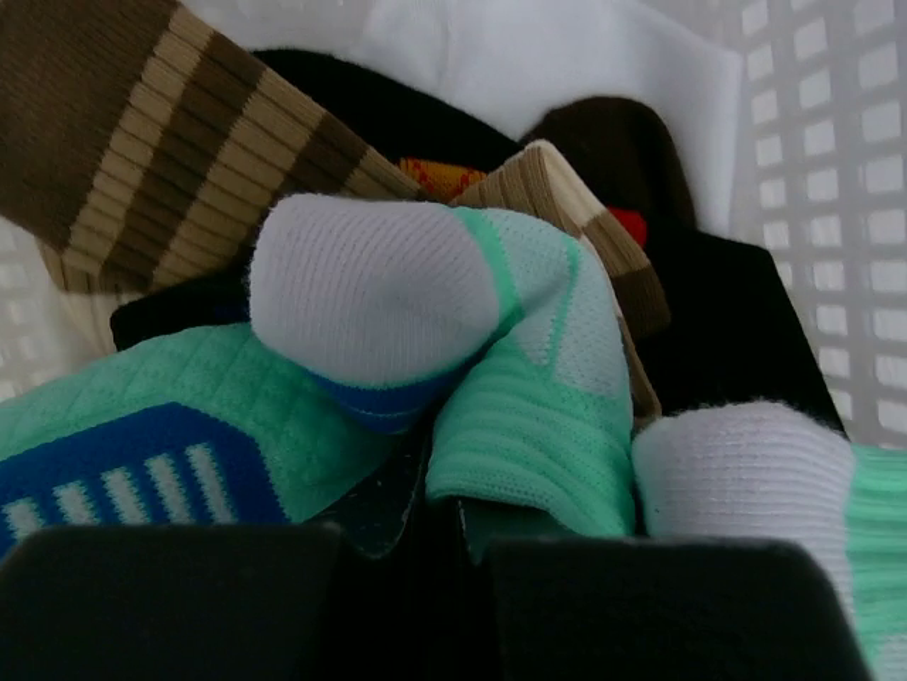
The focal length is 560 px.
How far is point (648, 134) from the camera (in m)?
0.146
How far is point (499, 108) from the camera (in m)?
0.137
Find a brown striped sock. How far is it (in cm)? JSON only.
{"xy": [152, 141], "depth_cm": 11.4}
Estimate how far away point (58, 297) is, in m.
0.161
